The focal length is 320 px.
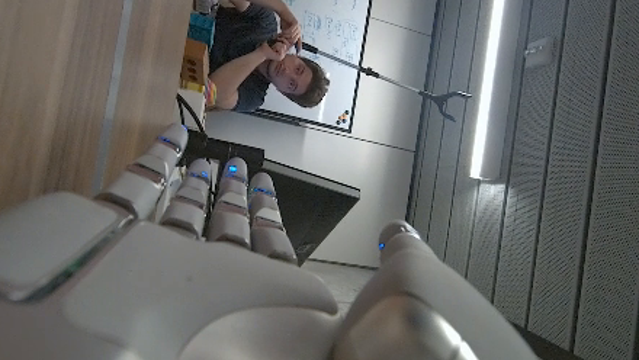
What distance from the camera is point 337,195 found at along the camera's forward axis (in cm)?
84.9

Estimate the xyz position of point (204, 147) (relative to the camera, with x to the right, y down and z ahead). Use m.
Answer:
(-0.206, -0.054, 0.553)

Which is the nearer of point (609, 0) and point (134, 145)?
point (134, 145)

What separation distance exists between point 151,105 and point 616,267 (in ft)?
5.421

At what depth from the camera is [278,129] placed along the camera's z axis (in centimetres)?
222.4

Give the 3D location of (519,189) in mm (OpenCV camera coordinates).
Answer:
(1001, 41, 1721)

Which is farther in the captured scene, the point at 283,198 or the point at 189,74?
the point at 283,198

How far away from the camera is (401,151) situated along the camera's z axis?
8.360 feet

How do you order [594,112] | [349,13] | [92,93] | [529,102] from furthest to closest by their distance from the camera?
[349,13]
[529,102]
[594,112]
[92,93]

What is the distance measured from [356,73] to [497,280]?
55.11 inches

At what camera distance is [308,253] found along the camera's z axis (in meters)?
1.085

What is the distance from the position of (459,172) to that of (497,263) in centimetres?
56.7

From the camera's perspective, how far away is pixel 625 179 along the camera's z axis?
131.8cm

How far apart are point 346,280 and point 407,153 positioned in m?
1.054

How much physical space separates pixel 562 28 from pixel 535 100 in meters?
0.326

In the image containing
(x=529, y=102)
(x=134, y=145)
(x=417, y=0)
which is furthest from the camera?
(x=417, y=0)

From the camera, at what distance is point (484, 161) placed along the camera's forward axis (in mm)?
1832

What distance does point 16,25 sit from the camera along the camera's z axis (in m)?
0.127

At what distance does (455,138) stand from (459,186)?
0.306 m

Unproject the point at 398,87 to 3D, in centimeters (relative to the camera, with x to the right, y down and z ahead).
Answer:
(59.6, -65.7, 249.9)

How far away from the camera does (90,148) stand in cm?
22.0

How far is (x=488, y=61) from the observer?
1.848 meters

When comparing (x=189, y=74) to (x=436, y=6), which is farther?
(x=436, y=6)
